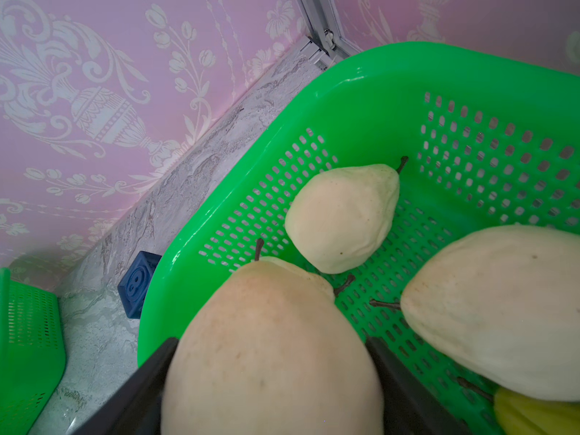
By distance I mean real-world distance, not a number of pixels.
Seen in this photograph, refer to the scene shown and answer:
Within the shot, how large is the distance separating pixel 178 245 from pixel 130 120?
0.927 ft

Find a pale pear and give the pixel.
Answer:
(260, 301)

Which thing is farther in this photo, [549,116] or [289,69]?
[289,69]

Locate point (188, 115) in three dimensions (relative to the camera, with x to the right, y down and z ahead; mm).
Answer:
(-171, -160, 392)

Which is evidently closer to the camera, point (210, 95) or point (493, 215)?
point (493, 215)

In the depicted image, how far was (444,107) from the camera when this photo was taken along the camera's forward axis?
14.4 cm

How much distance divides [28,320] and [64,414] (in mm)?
150

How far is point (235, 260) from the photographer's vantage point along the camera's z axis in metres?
0.21

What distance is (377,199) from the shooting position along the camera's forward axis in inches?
6.34

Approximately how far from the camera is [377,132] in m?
0.18

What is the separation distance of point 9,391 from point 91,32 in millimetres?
452

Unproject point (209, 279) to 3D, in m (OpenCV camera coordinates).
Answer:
(-0.071, 0.050, 0.207)

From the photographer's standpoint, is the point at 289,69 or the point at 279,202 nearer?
the point at 279,202

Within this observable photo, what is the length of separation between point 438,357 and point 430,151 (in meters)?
0.13

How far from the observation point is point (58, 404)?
35.3cm

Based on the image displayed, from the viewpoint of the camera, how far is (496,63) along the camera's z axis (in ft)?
0.39

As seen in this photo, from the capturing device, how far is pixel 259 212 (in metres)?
0.20

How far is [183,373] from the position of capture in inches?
2.64
